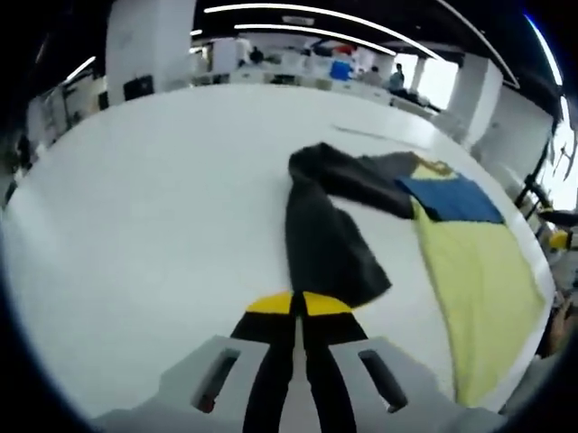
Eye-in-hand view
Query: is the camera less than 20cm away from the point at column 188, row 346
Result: yes
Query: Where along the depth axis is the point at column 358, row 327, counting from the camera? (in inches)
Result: 2.8in.
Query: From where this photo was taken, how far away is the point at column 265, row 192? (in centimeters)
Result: 19.6cm.
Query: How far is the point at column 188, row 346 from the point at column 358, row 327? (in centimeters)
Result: Somewhere around 10.2cm.
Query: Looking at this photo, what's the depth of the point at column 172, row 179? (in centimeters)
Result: Its depth is about 19.4cm.
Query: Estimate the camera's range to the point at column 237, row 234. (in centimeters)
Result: Roughly 15.3cm.
